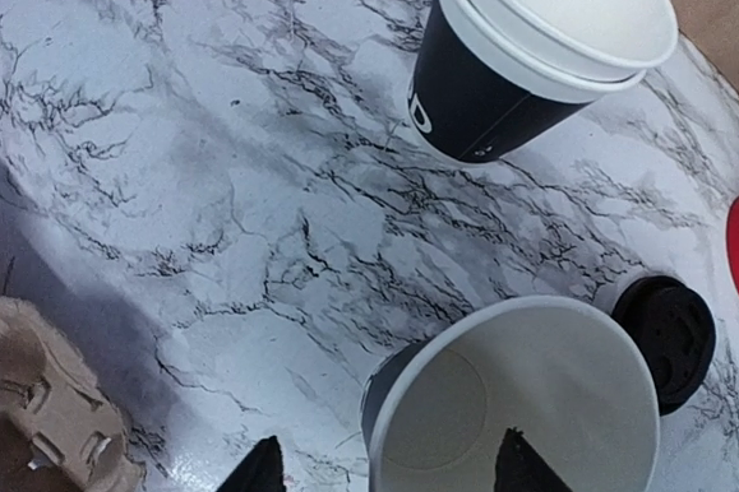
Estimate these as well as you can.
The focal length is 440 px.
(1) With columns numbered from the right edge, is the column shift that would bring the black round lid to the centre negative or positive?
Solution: positive
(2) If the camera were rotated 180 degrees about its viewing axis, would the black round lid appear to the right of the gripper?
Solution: no
